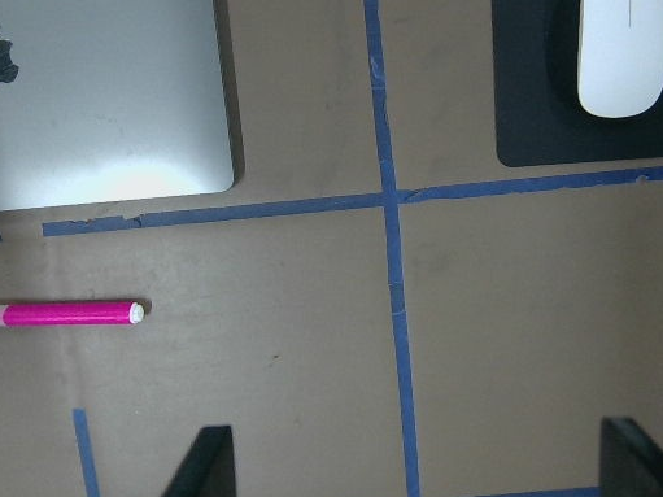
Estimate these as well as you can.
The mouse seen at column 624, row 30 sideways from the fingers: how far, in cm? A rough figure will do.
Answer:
I'd say 15 cm to the right.
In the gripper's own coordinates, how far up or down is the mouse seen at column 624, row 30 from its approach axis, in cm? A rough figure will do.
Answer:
It's 15 cm up in the gripper's frame.
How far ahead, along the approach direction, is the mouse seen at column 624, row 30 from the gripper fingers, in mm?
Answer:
Something like 244 mm.
